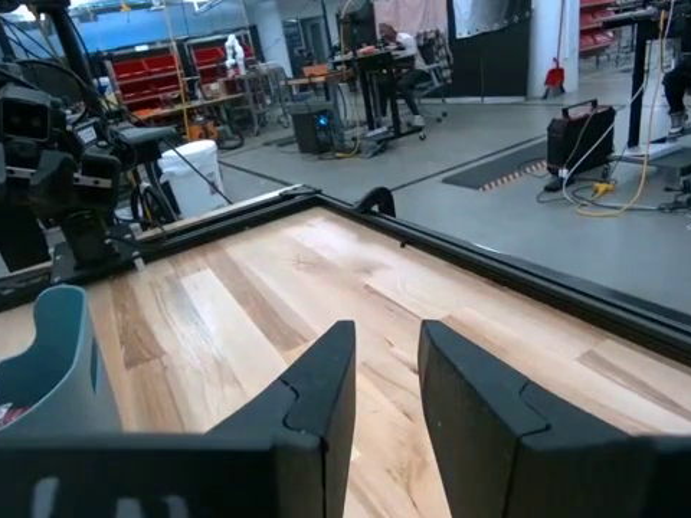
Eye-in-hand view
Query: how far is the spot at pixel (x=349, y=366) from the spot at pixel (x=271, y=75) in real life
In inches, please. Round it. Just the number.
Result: 215
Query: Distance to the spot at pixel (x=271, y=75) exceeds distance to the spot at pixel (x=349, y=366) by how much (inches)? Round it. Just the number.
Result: 197
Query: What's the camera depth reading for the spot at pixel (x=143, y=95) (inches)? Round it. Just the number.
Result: 188
